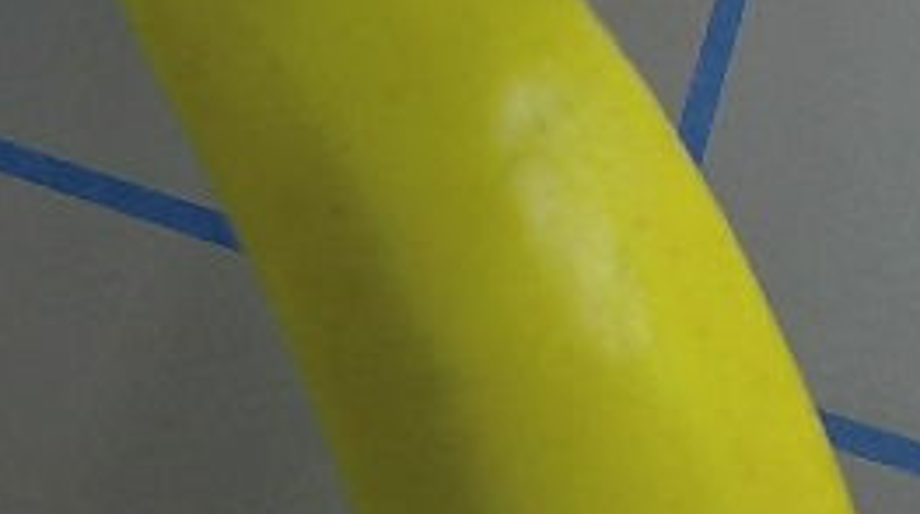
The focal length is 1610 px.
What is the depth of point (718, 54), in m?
0.524
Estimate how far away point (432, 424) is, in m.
0.139
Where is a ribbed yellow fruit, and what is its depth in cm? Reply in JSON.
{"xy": [589, 470], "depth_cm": 13.2}
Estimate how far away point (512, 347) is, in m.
0.137
